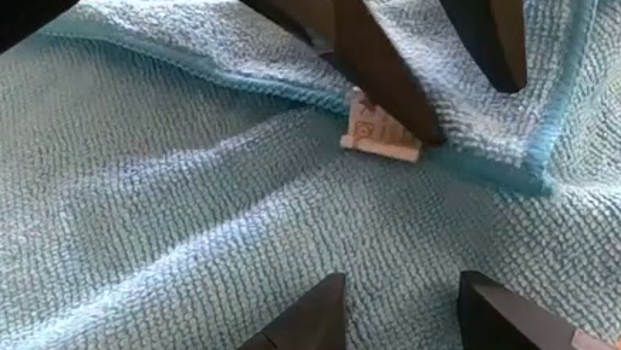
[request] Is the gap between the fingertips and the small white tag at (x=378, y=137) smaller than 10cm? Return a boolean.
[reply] true
